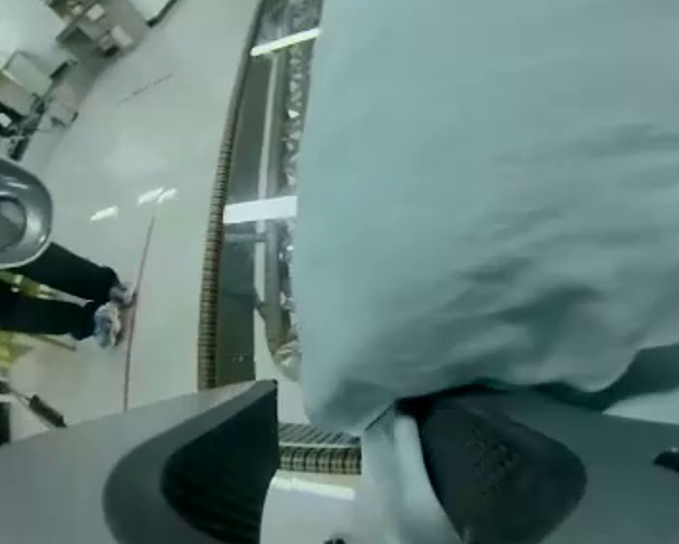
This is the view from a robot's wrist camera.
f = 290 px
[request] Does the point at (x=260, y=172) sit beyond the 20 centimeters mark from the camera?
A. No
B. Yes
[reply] B
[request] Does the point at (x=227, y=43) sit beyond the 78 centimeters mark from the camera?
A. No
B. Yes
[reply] B
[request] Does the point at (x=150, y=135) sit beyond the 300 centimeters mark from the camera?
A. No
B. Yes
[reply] A
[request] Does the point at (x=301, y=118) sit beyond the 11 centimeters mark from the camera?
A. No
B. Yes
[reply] B
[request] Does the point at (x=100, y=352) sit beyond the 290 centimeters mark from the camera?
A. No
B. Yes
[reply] A
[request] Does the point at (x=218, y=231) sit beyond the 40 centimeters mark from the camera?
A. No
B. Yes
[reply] A
